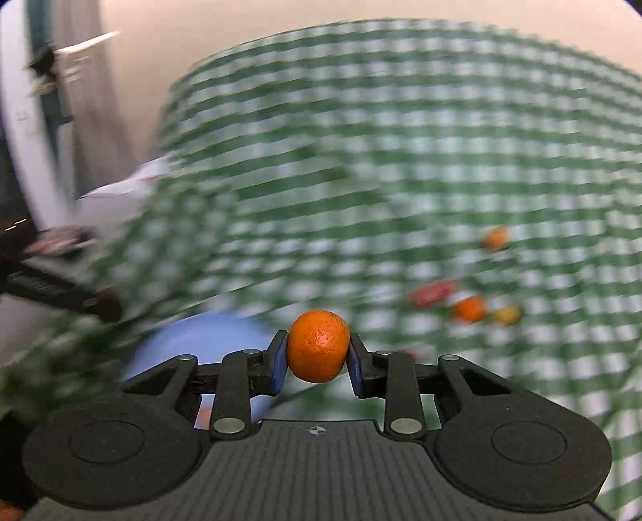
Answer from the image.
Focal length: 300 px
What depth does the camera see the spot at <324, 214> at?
The spot at <324, 214> sits about 568 millimeters away.
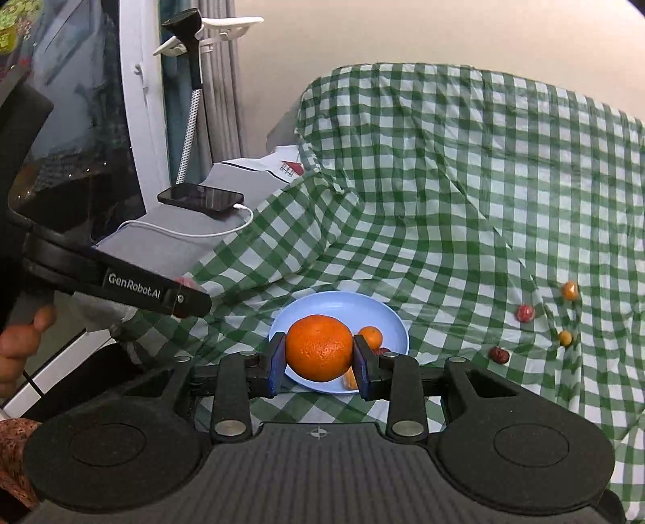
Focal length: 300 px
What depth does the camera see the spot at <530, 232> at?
The spot at <530, 232> sits about 549 millimeters away.
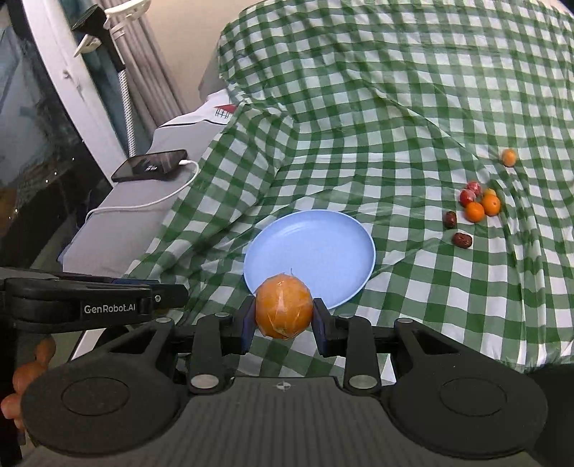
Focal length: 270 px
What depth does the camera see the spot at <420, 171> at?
The spot at <420, 171> sits about 492 millimeters away.
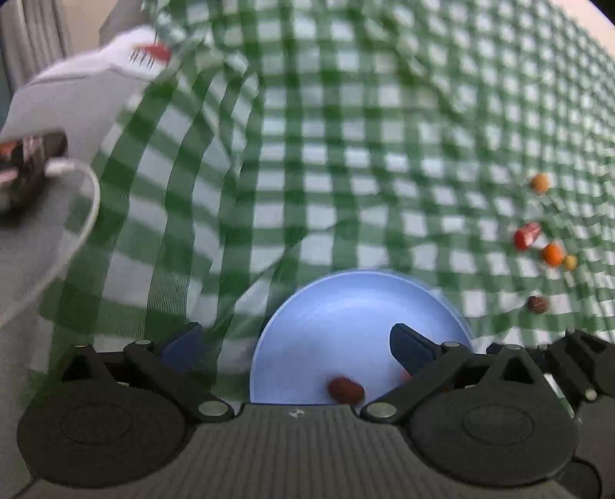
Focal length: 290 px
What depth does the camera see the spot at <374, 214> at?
The spot at <374, 214> sits about 326 millimeters away.
